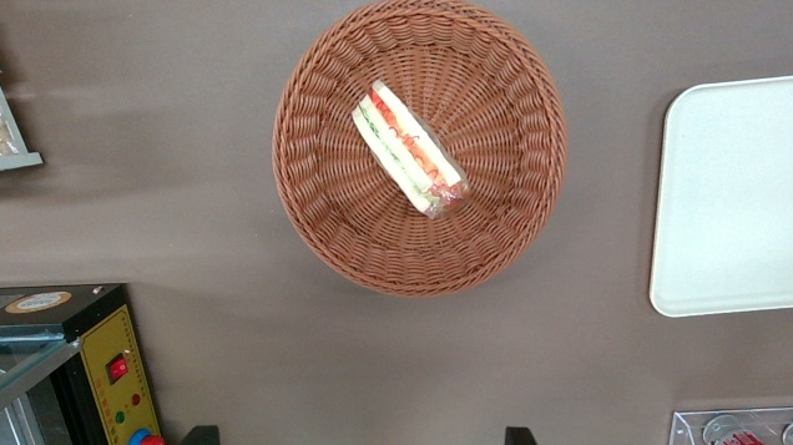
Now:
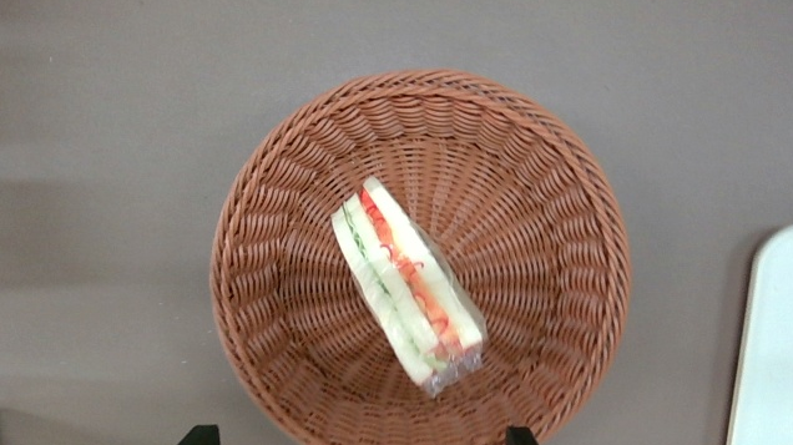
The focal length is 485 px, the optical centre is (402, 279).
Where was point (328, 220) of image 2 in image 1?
[349, 116]
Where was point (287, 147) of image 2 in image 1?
[316, 64]
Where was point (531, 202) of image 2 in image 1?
[495, 87]
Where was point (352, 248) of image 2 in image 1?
[369, 133]
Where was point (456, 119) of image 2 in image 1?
[434, 29]
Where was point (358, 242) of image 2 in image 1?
[373, 128]
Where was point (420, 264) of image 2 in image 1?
[417, 137]
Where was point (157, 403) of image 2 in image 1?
[241, 267]
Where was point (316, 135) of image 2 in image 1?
[335, 53]
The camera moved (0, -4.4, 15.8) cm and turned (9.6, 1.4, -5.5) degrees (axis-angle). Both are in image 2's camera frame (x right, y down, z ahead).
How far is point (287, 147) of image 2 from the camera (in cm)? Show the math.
In image 1: (316, 64)
Lens distortion: small
Corrected for the turn = (316, 64) rotated by (-9.6, -1.4, 5.5) degrees = (325, 147)
Shift in x = 325 - 287 = 38 px
Pixels from centre = 325 - 402 = -77 px
Depth = (focal length × move right - pixels from centre × move ahead) / shift = (485 × 0 - (-77) × 15.8) / 38 = (0 - (-1216.6)) / 38 = 1216.6 / 38 = 32.0 cm
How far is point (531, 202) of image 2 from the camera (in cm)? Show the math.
In image 1: (495, 87)
Lens distortion: small
Corrected for the turn = (495, 87) rotated by (-9.6, -1.4, 5.5) degrees = (492, 185)
Shift in x = 492 - 531 = -39 px
Pixels from centre = 492 - 402 = 90 px
Depth = (focal length × move right - pixels from centre × move ahead) / shift = (485 × 0 - 90 × 15.8) / (-39) = (0 - 1422) / (-39) = -1422 / (-39) = 36.5 cm
